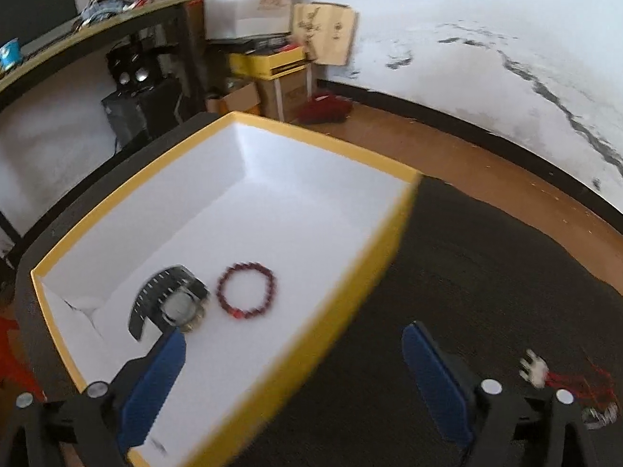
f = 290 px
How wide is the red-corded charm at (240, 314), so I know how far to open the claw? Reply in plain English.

Width-wise, the red-corded charm at (240, 314) comes in at 6.3 cm.

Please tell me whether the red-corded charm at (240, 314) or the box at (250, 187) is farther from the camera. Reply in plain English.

In this photo, of the red-corded charm at (240, 314) and the box at (250, 187), the more distant one is the box.

